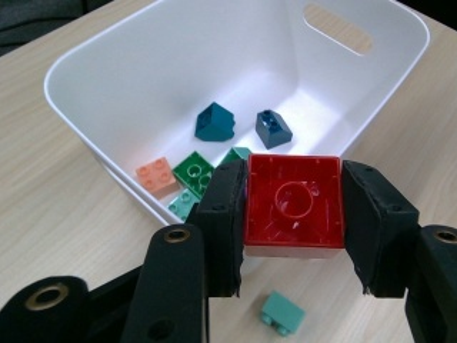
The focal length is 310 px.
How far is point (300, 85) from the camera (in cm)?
39.4
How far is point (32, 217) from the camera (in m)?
0.296
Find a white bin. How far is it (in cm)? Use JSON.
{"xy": [94, 67], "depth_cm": 22.4}
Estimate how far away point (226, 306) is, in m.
0.274
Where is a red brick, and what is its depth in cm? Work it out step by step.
Position in the image: (293, 206)
Edge pixels: (293, 247), (296, 157)
Span in the image = sqrt((296 - 293)^2 + (247 - 157)^2) = 90 px
True span ≈ 2.8 cm
Depth = focal length * true span / span in the image = 310 * 2.8 / 90 = 9.6 cm
